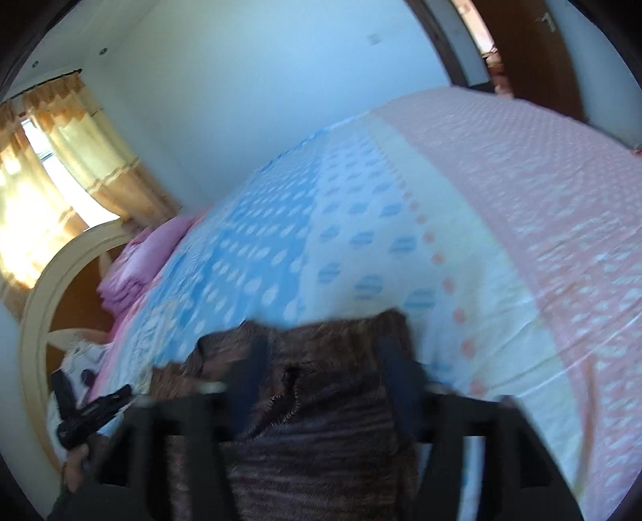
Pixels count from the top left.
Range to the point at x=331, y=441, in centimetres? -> 14.6 cm
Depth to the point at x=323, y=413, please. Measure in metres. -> 0.165 m
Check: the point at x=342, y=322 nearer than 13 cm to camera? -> no
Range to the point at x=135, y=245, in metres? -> 1.117 m
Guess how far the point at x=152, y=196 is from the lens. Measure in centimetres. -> 143.3 cm
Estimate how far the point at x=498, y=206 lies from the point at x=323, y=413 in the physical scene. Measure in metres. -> 0.267 m
